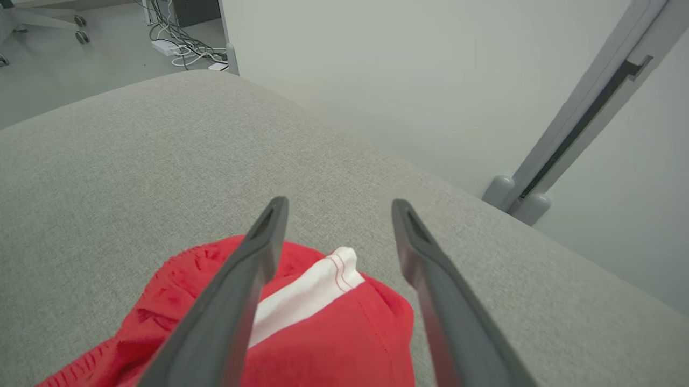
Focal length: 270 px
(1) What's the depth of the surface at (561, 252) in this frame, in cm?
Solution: The depth is 27.0 cm.
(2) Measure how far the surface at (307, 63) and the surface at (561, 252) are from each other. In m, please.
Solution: Roughly 0.702 m.
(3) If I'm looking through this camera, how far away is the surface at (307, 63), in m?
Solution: About 0.729 m from the camera.
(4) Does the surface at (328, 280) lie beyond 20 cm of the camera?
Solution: No.
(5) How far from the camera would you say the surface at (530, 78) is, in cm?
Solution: Its depth is about 41.9 cm.
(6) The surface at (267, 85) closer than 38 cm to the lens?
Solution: No.
